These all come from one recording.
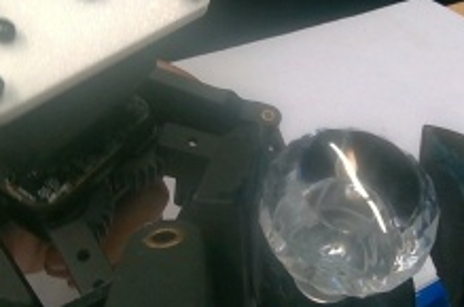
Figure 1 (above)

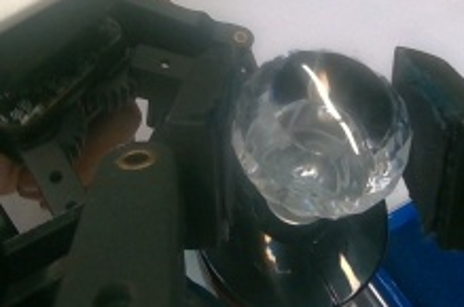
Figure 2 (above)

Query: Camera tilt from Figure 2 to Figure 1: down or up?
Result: up
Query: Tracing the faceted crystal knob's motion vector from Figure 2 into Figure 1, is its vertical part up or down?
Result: down
